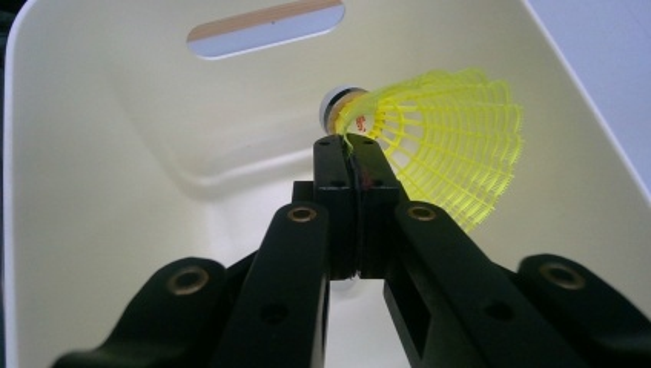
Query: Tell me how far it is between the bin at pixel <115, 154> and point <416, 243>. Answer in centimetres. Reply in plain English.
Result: The vector from the bin at pixel <115, 154> to point <416, 243> has a length of 16.1cm.
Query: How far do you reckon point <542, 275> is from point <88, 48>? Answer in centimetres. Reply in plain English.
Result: The segment joining point <542, 275> and point <88, 48> has a length of 17.8cm.
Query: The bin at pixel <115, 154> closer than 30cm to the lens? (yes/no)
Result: Yes.
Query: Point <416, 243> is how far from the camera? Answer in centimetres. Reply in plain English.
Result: The camera sees point <416, 243> at a depth of 7.0cm.
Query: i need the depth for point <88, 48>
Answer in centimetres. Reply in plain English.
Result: In camera coordinates, point <88, 48> has a depth of 14.0cm.
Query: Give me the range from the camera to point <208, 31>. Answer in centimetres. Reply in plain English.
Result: Seen from the camera, point <208, 31> lies at a depth of 16.5cm.
